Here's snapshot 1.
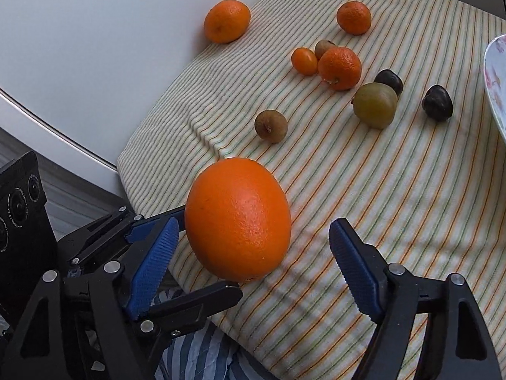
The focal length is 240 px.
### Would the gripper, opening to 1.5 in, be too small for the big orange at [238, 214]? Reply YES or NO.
YES

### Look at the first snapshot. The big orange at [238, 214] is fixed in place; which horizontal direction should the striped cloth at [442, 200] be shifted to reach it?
left

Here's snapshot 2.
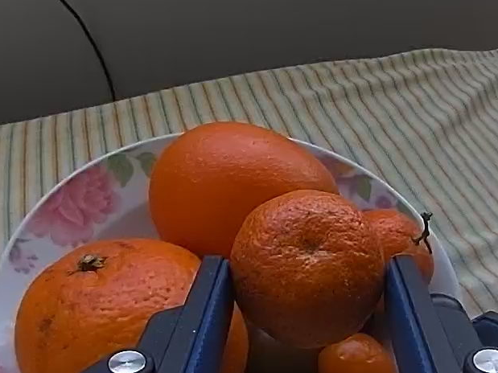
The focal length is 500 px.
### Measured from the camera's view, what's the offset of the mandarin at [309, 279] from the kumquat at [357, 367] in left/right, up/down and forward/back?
0.6 in left / 1.7 in up / 1.7 in back

